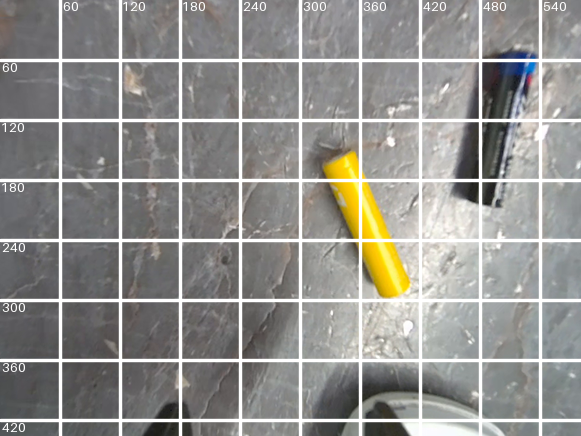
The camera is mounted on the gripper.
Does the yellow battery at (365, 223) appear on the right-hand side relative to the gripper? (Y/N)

Y.

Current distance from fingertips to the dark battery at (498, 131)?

9.9 cm.

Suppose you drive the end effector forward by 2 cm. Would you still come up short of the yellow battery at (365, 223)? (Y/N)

Y.

